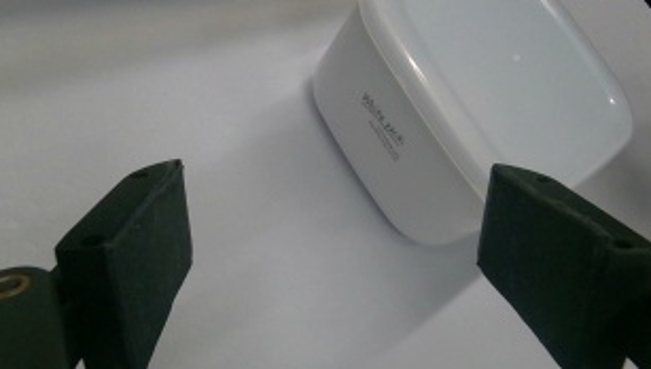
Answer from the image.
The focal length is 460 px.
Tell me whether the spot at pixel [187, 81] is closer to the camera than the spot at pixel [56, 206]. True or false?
false
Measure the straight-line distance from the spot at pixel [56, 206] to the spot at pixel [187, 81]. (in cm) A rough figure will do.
8
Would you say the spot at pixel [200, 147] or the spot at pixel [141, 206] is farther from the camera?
spot at pixel [200, 147]
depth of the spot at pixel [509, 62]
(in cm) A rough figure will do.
19
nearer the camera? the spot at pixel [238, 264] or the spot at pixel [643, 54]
spot at pixel [238, 264]
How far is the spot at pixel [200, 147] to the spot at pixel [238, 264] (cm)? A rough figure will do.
5
